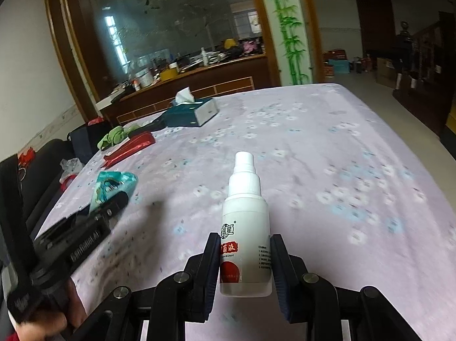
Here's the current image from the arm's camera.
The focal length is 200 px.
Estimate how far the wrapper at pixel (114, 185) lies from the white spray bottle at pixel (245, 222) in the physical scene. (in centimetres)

Approximately 18.1cm

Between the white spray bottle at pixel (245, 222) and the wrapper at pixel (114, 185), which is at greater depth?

The wrapper

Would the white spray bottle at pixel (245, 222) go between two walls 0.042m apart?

Yep

